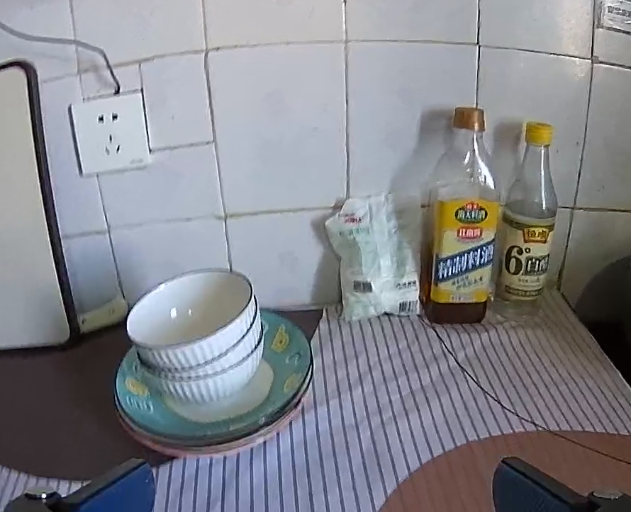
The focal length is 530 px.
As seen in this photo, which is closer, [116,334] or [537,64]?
[537,64]

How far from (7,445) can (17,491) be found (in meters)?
0.071

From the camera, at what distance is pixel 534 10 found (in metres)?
0.528

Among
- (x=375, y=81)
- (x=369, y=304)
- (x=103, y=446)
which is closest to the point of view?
(x=103, y=446)

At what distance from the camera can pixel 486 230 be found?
1.936 ft

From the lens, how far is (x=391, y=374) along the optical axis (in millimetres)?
572

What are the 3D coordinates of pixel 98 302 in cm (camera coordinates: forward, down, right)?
(67.8, 5.6, -29.5)

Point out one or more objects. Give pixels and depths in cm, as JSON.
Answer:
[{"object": "bottle labels", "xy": [461, 262], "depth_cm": 60.9}, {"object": "plates", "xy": [217, 432], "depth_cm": 46.0}]

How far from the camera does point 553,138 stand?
23.87 inches

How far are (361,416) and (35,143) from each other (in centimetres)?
48.1

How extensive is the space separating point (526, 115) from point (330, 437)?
435mm

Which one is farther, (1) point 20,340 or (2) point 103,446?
(1) point 20,340

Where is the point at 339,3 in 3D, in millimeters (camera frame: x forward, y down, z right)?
(526, -273, 23)

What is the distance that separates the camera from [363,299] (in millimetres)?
641

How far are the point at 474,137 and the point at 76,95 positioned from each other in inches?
17.78

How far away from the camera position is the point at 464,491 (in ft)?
1.416

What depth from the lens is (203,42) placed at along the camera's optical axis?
1.773 ft

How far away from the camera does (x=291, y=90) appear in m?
0.571
